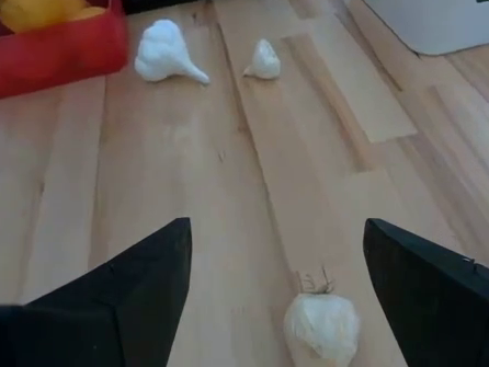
To find the white basket near (432, 11) in a copy of this photo flipped top-to-bottom, should you look on the right or left?
Answer:
right
Would the NumPy slice img[:, :img.shape[1] // 2] include the yellow fruit near (27, 1)?
Answer:
yes
